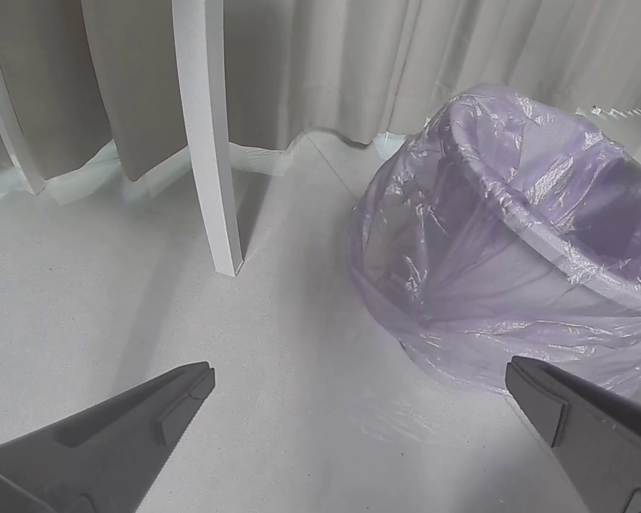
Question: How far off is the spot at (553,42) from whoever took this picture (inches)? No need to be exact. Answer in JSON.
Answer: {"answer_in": 21}

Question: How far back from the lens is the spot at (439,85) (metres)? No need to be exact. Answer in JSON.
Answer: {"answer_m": 0.58}

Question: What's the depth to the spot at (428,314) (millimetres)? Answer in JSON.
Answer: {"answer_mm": 217}

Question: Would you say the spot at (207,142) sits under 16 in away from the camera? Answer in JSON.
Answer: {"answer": true}

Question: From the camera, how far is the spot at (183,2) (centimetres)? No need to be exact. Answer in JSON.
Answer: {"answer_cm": 15}

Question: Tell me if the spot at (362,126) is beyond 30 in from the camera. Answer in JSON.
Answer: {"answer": false}

